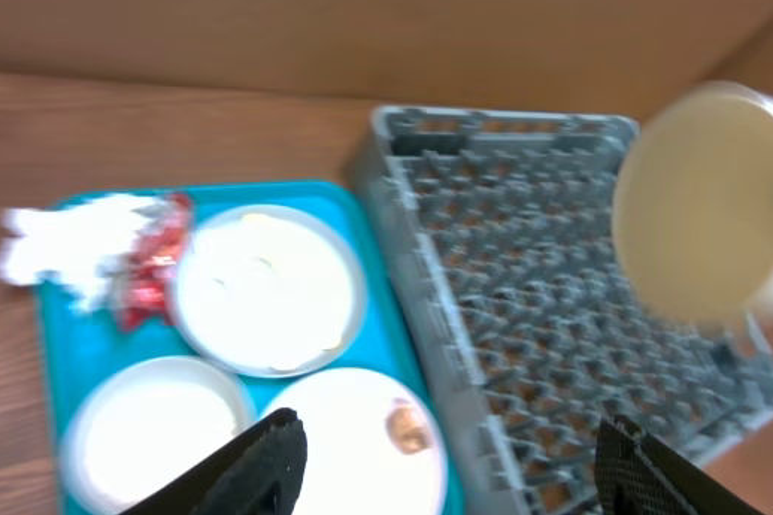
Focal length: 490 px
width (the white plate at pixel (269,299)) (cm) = 18.3
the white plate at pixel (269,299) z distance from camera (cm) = 49.1
